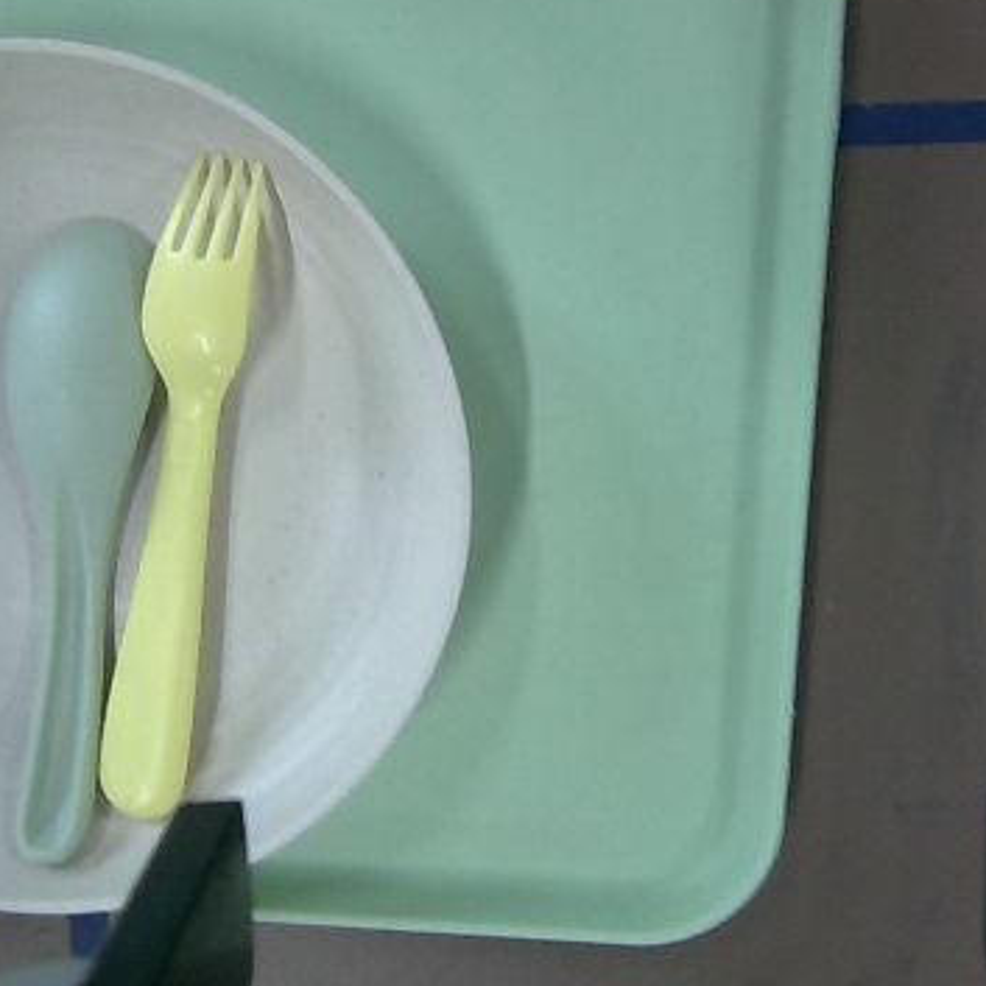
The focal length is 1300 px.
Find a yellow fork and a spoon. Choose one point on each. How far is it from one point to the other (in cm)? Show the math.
Yellow fork: at (202, 275), depth: about 29.5 cm
Spoon: at (76, 358), depth: about 30.9 cm
Offset across the image: about 3.8 cm
Depth offset = 30.9 - 29.5 = 1.4 cm
Straight-line distance = sqrt(offset across the image^2 + depth offset^2) = sqrt(3.8^2 + 1.4^2) = 4.0 cm
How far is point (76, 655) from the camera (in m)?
0.319
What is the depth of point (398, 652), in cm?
31.1
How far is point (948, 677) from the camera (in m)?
0.326
